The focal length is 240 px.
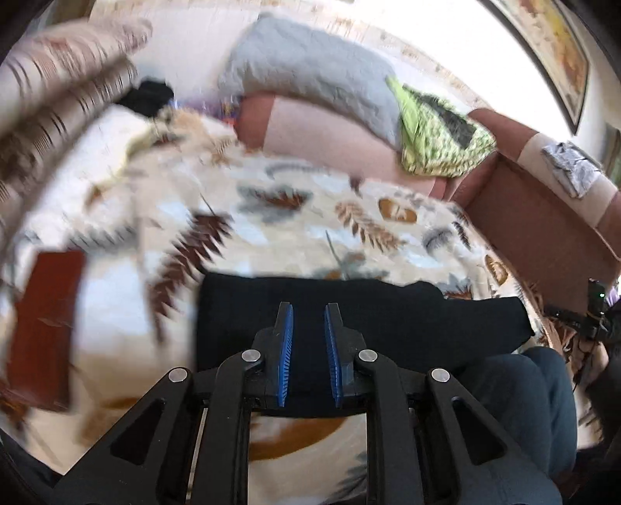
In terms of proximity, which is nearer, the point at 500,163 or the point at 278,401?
the point at 278,401

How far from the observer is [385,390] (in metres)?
0.06

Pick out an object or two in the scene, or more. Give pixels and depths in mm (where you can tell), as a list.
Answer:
- leaf-print blanket (294, 217): 365 mm
- bright white wall (186, 35)
- black pants (349, 322)

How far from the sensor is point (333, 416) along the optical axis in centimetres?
15.9

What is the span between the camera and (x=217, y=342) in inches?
6.48

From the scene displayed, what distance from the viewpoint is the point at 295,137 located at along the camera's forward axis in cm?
62.6

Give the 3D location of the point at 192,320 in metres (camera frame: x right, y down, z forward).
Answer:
(-0.096, 0.055, 0.177)

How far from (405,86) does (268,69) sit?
51.5 cm

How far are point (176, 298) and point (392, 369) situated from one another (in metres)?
0.17

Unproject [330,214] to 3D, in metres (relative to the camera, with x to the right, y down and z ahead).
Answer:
(0.039, -0.070, 0.418)

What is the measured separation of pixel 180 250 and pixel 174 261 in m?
0.02

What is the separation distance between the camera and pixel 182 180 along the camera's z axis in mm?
280

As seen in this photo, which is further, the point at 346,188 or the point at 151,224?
the point at 346,188

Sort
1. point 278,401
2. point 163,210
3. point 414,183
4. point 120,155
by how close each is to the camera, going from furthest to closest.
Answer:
point 414,183 > point 120,155 > point 163,210 > point 278,401

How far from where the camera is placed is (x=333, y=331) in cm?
9.6

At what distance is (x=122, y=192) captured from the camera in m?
0.27

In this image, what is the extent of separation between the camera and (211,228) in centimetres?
28.5

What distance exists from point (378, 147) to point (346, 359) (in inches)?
29.09
